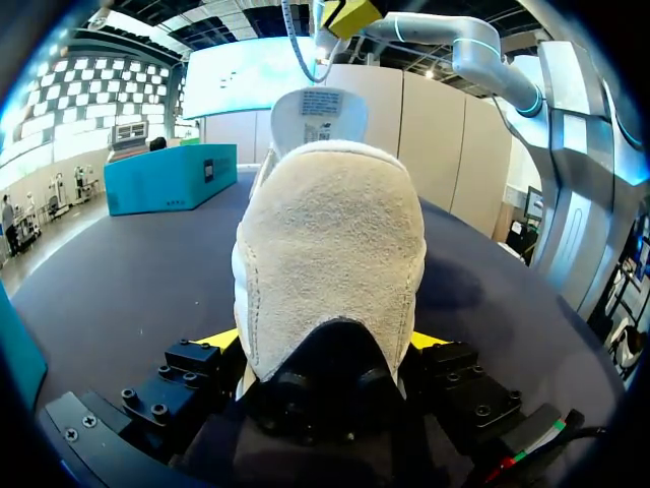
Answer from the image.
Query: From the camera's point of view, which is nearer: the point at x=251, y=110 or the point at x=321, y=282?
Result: the point at x=321, y=282
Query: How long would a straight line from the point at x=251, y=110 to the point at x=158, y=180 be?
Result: 1.305 m
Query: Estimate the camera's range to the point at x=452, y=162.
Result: 1.994 m
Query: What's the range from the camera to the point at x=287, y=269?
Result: 0.061 m
